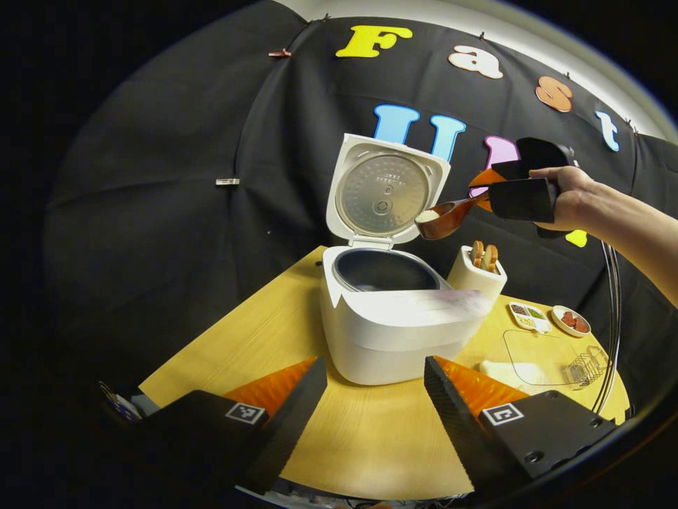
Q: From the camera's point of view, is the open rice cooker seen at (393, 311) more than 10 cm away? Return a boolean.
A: True
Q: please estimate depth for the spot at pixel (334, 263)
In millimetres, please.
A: Approximately 410 mm.
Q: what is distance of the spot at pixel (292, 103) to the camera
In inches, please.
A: Close to 27.5 in.
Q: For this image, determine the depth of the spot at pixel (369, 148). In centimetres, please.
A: Roughly 38.2 cm.
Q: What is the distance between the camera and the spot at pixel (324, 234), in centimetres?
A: Somewhere near 86.4 cm.
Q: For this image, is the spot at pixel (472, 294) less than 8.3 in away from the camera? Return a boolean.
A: False
